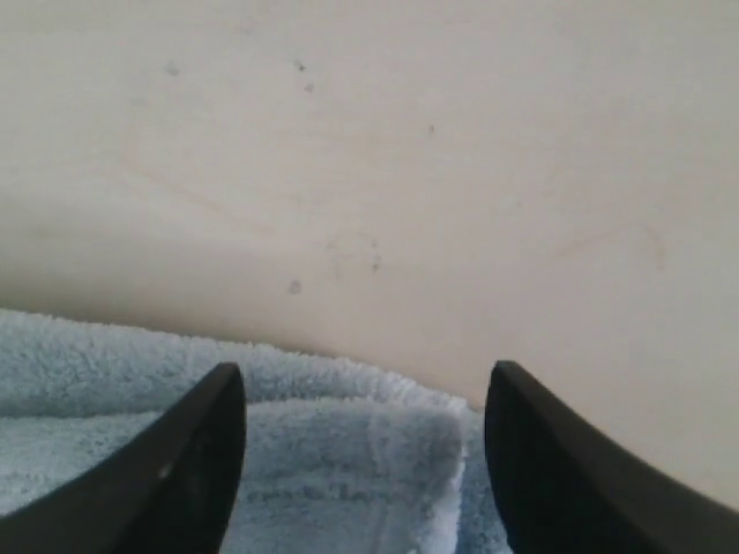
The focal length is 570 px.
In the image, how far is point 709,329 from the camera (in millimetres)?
137

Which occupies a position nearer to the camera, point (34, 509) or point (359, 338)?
point (34, 509)

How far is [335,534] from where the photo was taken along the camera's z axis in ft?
0.456

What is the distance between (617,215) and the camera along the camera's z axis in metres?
0.139

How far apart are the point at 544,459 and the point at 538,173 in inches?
3.09

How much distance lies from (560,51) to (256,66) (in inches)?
3.14

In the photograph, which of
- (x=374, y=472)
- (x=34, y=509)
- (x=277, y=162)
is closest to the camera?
(x=34, y=509)

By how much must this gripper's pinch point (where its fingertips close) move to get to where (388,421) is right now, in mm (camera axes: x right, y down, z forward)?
(6, 10, 22)

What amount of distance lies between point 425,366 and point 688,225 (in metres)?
0.074

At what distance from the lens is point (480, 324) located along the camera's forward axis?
0.500ft

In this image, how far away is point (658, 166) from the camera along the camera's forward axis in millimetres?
134

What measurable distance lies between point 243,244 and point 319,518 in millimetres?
78

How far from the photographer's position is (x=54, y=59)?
0.580 ft

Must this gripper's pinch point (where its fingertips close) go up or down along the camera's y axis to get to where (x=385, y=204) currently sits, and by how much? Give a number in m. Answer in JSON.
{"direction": "up", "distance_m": 0.045}

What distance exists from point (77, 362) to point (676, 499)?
0.502 ft

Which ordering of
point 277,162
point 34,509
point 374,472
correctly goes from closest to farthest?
1. point 34,509
2. point 374,472
3. point 277,162

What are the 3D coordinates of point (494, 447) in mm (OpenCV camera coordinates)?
(24, 36, 108)

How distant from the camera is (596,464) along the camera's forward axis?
0.079 metres

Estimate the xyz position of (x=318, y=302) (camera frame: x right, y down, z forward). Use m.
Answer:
(-0.015, 0.015, 0.165)

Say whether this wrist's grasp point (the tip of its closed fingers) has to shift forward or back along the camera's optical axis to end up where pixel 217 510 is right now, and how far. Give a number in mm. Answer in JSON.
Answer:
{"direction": "back", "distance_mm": 22}

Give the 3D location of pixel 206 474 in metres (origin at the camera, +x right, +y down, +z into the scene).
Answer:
(-0.026, 0.035, 0.091)

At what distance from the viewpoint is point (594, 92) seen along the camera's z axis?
0.136 meters

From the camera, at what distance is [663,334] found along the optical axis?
14.0 centimetres

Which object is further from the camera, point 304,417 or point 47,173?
point 47,173

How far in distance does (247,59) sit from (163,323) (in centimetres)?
8.6

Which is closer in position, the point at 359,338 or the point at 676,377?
the point at 676,377

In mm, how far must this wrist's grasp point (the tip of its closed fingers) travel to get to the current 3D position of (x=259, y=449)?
40
